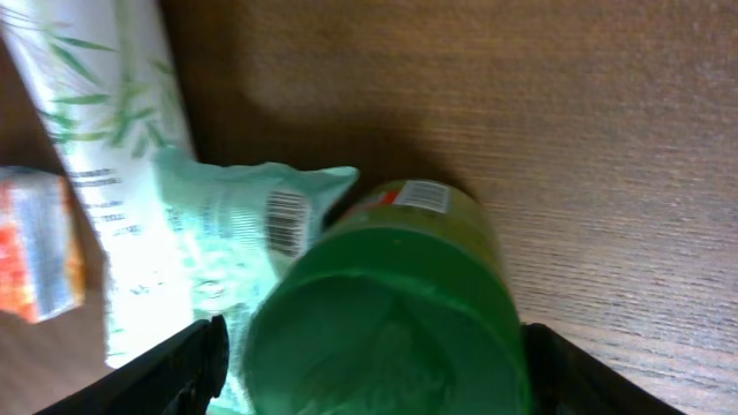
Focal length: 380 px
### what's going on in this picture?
a gripper with dark fingers is around a green-topped container above a brown wooden surface, with a few packets lying off to the left.

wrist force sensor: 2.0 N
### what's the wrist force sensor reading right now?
the wrist force sensor reads 2.0 N.

### How far off is the mint pouch at (248, 226) from whoever took this picture?
4.9 in

### The green jar at (386, 311) is how far from the camera?
2.9 in

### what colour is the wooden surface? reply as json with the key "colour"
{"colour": "brown"}

### Calculate the distance from the mint pouch at (248, 226) to the green jar at (386, 311).
2.7 in

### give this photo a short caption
gripper holding a green-topped container

